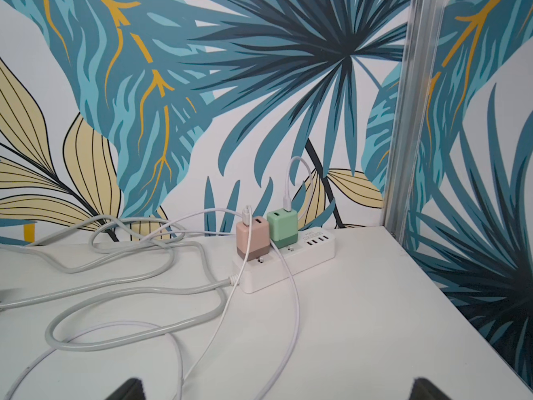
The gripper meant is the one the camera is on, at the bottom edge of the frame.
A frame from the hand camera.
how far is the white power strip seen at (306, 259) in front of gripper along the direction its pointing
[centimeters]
28 cm.
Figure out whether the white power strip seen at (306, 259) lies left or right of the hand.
Right.
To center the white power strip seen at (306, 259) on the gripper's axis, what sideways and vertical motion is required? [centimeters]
Right: 4 cm, then down: 12 cm.
